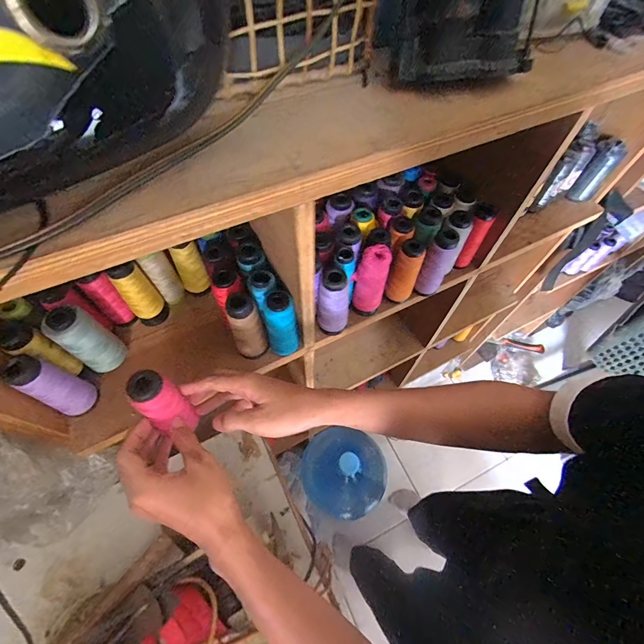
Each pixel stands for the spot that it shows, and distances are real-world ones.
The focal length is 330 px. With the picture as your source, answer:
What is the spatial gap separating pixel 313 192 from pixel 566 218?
2.123ft

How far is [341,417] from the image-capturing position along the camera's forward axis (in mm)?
342

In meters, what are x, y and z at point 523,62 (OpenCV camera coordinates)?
(0.183, -0.236, 0.300)

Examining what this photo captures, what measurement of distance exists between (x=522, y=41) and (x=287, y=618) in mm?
533

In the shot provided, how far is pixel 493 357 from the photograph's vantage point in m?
1.480

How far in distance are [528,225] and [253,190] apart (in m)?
0.596

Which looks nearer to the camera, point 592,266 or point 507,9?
point 507,9

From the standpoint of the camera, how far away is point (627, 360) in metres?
0.943

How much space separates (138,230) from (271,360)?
0.295 m

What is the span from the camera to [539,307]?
1.275m

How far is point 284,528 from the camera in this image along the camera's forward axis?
1.959 ft

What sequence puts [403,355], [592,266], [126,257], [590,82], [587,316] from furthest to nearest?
[587,316] > [592,266] > [403,355] > [590,82] > [126,257]

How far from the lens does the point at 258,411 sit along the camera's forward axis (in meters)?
0.328

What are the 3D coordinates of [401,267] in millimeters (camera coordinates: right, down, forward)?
(113, -77, 466)

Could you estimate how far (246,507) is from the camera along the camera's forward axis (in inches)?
23.54

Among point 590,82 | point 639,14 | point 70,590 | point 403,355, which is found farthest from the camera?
point 403,355

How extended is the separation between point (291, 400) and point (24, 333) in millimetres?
310

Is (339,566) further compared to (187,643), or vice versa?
(339,566)

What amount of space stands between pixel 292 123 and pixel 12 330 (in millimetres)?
368

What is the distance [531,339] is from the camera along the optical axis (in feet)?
5.059

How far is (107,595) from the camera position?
49.7cm

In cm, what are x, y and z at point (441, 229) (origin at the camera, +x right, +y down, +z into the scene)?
(16.9, -13.0, 46.8)

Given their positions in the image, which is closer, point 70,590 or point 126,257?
point 126,257
